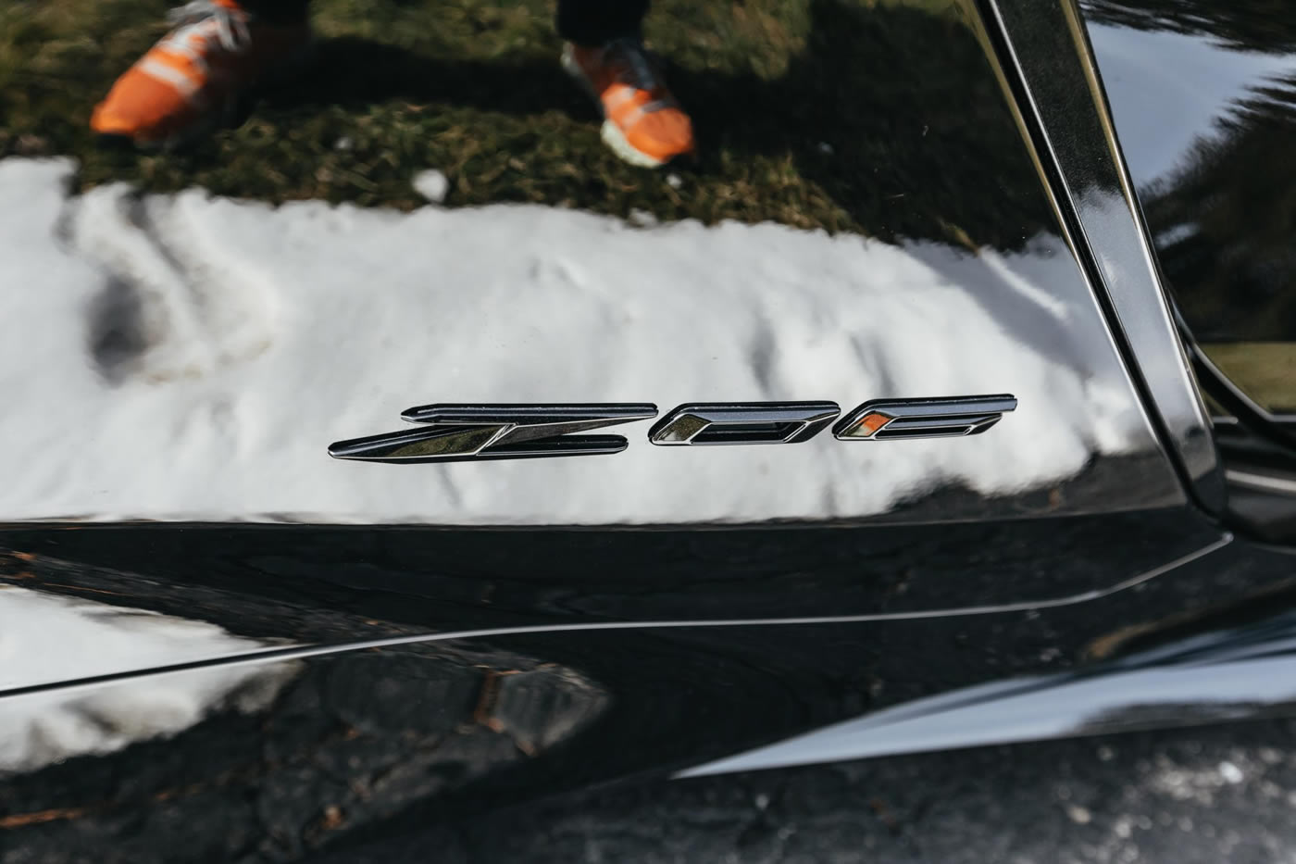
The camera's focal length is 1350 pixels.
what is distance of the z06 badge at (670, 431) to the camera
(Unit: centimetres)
34.8 centimetres.
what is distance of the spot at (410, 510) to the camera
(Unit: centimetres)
34.2 centimetres.
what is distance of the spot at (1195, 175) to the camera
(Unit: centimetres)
37.7 centimetres.
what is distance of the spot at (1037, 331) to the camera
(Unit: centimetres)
37.0 centimetres.
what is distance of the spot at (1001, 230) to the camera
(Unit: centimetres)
36.7 centimetres.
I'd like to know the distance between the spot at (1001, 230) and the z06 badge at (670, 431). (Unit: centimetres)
10.8 centimetres.
